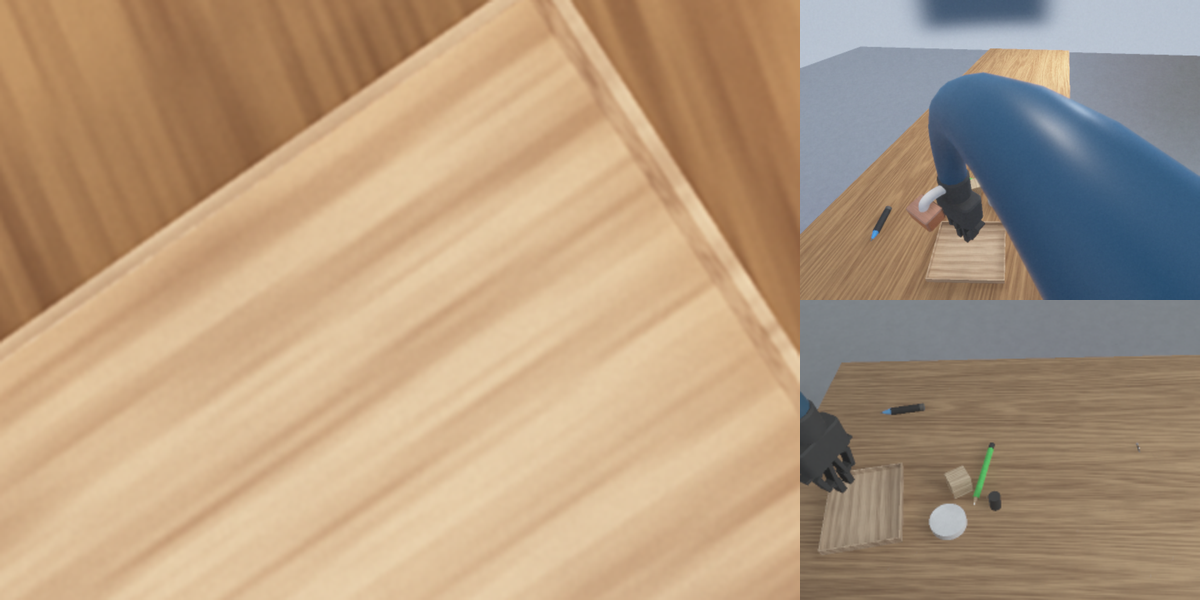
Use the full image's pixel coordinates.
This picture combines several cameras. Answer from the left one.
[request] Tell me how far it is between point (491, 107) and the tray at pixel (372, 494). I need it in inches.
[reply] 2.4 inches
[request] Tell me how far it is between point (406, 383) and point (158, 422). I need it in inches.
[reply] 1.5 inches
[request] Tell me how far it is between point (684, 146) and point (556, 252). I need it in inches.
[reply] 1.0 inches
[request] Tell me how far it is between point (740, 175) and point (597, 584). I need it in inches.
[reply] 2.7 inches
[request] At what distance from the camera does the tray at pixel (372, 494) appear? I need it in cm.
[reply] 19.7 centimetres
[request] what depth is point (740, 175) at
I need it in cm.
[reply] 20.1 centimetres
